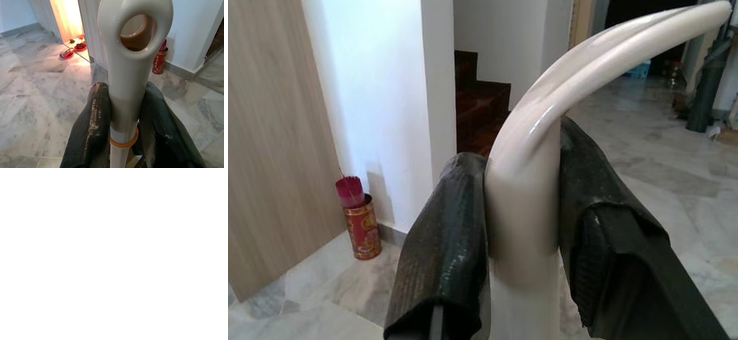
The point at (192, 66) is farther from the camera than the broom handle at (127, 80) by 104.0 cm.
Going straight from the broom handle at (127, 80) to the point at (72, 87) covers 120.2 cm.
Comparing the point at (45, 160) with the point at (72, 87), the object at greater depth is the point at (72, 87).
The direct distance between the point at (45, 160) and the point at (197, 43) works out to 122.1 cm.
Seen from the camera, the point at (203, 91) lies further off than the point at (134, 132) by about 97.7 cm.
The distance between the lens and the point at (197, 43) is 99.6 cm.
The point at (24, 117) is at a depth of 102.3 cm.
